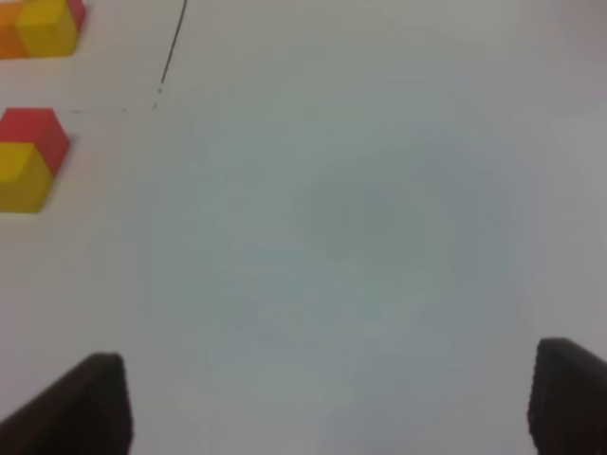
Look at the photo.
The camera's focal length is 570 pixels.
The arm's lateral step to align the jaws with the red block at pixel 33,134 is 22.0 cm left.
The gripper's remaining advance to be level with the red block at pixel 33,134 is 36.3 cm.
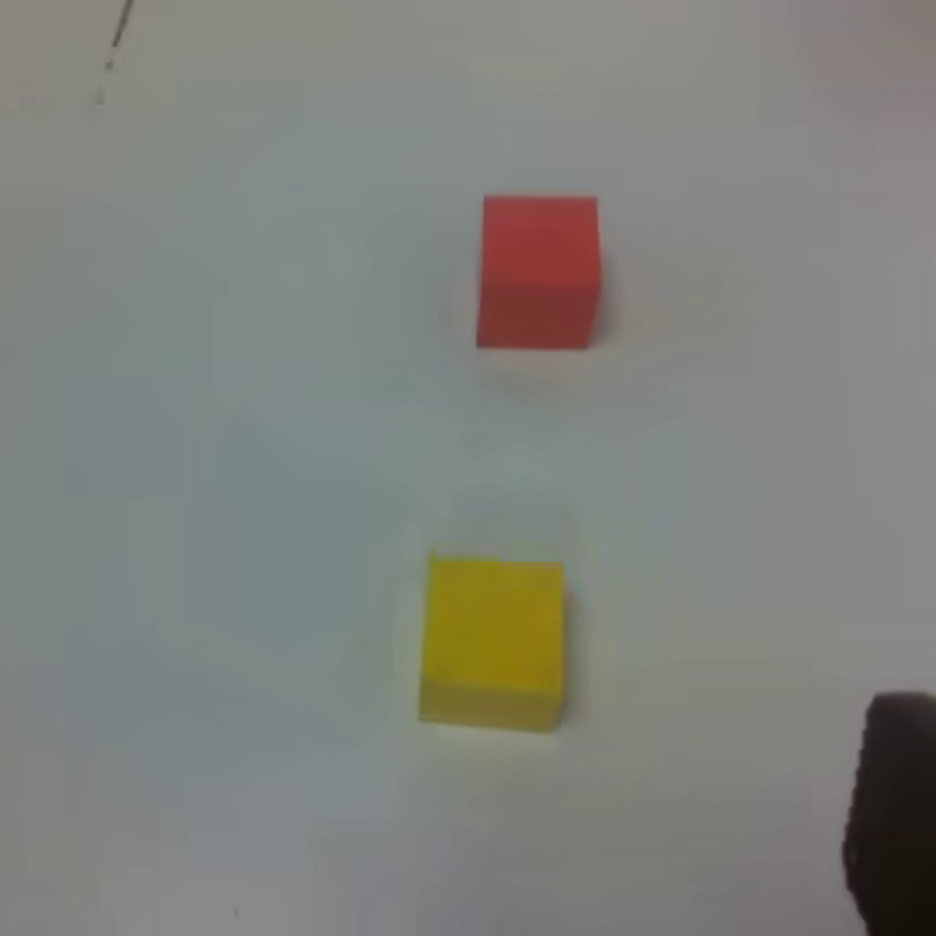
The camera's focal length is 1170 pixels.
The arm's lateral step to align the jaws with the loose red cube at pixel 541,270 is 7.7 cm right.
The gripper's remaining advance to be level with the loose red cube at pixel 541,270 is 30.4 cm.
